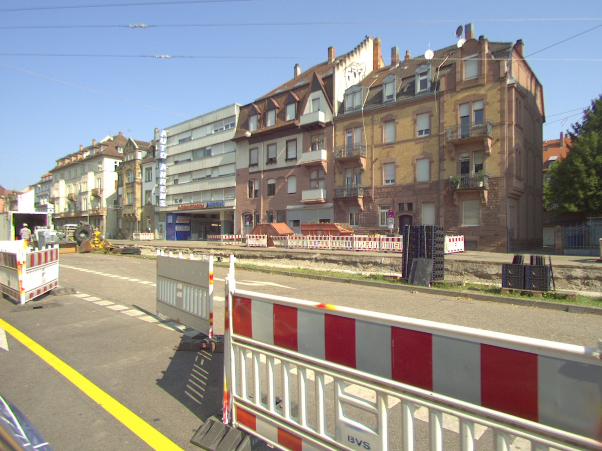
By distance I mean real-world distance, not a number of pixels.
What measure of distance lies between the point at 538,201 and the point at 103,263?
111 feet

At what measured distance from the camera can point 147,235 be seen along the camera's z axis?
57.7 m

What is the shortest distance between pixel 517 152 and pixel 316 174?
1712cm

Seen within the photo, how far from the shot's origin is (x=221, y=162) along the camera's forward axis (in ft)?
153

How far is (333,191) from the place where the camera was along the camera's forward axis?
34591mm

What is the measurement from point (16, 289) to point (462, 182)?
84.5ft

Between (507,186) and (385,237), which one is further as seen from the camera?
(385,237)

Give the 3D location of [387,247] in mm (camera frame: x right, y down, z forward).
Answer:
(6586, 1618, 28623)

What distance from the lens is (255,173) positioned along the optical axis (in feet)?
139

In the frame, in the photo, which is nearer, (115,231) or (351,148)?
(351,148)

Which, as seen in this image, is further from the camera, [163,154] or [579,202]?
[163,154]

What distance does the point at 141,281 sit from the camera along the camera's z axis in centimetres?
1064

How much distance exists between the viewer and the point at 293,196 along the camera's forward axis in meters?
38.3

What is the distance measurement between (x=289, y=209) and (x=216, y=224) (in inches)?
944

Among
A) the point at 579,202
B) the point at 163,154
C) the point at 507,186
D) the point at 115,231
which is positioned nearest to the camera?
the point at 507,186

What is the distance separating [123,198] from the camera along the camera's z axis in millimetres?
63386

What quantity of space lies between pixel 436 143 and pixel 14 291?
89.0 ft

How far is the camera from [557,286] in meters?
6.74

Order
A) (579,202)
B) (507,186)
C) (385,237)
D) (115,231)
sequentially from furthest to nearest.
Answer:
(115,231)
(579,202)
(385,237)
(507,186)

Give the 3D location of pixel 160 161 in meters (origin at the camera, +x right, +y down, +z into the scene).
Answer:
(-21.42, -9.50, 58.43)

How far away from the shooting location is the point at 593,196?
3896cm

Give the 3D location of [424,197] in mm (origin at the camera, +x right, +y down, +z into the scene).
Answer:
(9482, -2071, 28834)

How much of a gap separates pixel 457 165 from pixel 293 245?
538 inches
